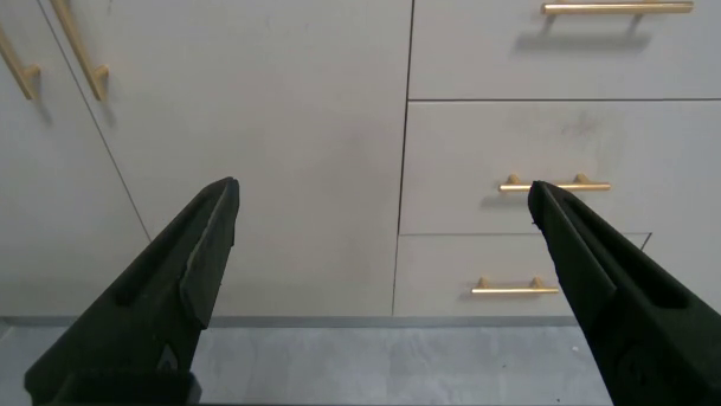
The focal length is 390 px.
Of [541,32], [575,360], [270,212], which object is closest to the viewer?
[541,32]

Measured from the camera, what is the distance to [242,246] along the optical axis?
570mm

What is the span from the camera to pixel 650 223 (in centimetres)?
54.4

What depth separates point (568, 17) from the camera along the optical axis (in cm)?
37.6

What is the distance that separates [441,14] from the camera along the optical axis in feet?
1.219

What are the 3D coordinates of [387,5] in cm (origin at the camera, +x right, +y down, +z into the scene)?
(2.6, -18.9, 36.6)

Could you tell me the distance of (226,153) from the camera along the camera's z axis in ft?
1.535

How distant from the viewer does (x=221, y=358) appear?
78.6 cm

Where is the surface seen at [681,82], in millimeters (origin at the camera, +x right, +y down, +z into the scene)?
(350, -132, 418)

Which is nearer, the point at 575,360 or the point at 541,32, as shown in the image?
the point at 541,32

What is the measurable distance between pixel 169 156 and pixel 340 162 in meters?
0.210

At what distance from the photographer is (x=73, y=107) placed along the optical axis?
1.415 feet

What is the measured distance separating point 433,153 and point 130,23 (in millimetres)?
349

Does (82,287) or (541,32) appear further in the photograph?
(82,287)

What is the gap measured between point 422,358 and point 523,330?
208 millimetres

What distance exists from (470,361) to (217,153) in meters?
0.586

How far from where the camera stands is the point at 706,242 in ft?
1.863

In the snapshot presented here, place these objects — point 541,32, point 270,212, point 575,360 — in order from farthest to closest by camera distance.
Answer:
1. point 575,360
2. point 270,212
3. point 541,32

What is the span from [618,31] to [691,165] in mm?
226

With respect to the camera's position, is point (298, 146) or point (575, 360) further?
point (575, 360)

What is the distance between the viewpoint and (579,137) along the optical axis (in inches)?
18.04

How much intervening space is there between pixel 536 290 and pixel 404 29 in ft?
1.497

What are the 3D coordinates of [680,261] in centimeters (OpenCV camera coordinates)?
(49.2, 8.9, 59.2)
